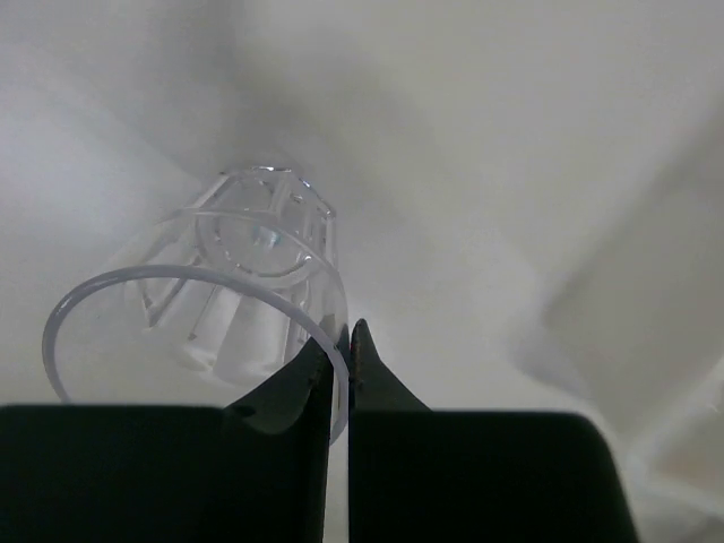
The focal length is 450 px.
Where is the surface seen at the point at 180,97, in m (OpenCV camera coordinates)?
(-0.081, -0.079, 0.196)

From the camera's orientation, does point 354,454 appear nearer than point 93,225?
Yes

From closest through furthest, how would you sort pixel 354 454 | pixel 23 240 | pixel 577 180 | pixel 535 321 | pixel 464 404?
1. pixel 354 454
2. pixel 23 240
3. pixel 577 180
4. pixel 535 321
5. pixel 464 404

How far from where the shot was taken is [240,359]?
24.4cm

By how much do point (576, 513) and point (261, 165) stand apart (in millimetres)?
215

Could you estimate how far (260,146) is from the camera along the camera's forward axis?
0.22 m

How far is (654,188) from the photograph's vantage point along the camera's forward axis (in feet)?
1.01

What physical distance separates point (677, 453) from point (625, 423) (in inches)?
1.74

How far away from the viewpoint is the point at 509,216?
28.3 centimetres

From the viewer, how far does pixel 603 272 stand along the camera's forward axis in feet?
1.11

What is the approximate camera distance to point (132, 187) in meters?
0.21

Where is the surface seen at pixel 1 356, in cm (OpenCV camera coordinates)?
(-19.2, 4.3, 23.4)

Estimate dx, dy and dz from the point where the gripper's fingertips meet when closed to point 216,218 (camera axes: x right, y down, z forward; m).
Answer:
(-0.067, -0.045, 0.075)

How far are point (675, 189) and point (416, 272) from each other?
19.9cm

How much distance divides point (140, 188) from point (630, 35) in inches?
10.67

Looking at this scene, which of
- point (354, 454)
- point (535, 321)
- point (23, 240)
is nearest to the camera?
point (354, 454)

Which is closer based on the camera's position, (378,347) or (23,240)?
(23,240)

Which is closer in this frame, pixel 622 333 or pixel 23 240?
pixel 23 240

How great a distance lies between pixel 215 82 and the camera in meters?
0.20

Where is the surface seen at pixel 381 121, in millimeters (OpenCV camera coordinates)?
(10, -79, 228)

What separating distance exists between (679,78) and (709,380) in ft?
0.58

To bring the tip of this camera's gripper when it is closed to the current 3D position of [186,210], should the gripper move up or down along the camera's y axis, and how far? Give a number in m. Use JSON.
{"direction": "up", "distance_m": 0.049}

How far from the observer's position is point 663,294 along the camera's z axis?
28.2 centimetres

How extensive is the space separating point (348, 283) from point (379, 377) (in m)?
0.18

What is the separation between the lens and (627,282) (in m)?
0.33

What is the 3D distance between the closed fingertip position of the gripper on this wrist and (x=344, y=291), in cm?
12.5

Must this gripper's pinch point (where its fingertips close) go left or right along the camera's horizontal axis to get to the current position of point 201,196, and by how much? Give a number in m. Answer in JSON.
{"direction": "left", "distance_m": 0.074}
